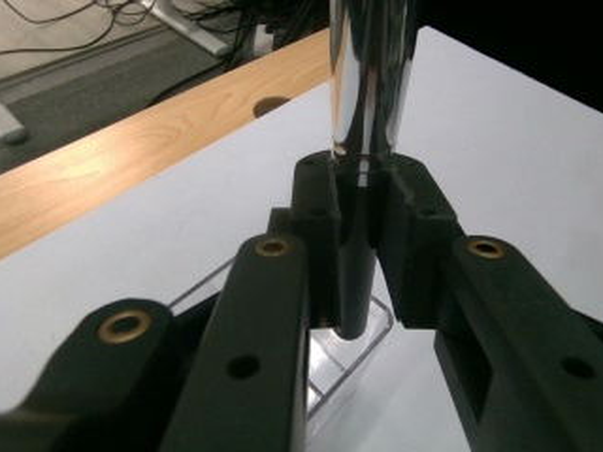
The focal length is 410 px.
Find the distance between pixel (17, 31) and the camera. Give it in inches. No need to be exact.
Its depth is about 58 inches.
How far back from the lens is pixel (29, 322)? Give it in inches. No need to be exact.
Close to 10 inches.
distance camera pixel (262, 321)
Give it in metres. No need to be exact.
I'd say 0.06 metres.
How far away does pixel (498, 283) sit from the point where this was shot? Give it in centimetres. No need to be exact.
Somewhere near 7 centimetres.
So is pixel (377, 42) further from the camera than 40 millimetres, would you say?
Yes
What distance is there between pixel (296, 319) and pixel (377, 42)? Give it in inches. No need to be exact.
The distance is about 2 inches.
